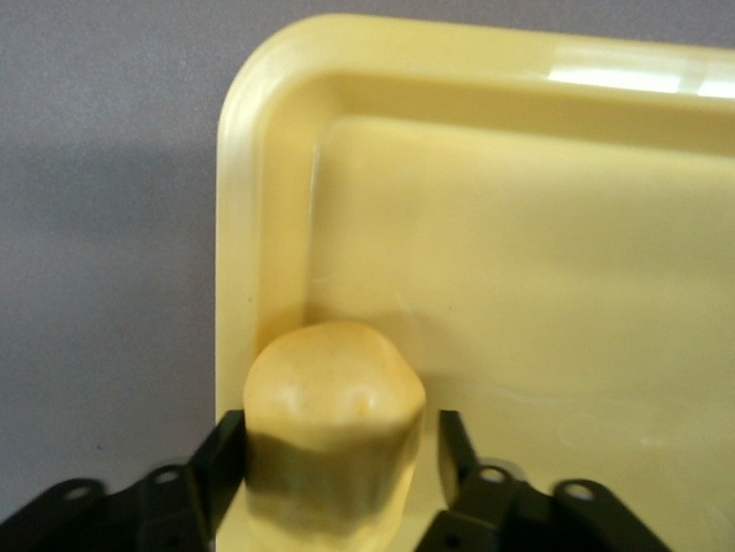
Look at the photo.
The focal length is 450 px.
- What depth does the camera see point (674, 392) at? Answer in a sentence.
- It's about 17.2 cm away.
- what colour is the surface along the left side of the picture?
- plain grey
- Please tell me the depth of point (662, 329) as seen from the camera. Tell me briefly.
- Depth: 16.6 cm.
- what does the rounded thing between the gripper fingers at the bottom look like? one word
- potato
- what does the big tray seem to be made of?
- it looks like it's made of smooth, shiny plastic.
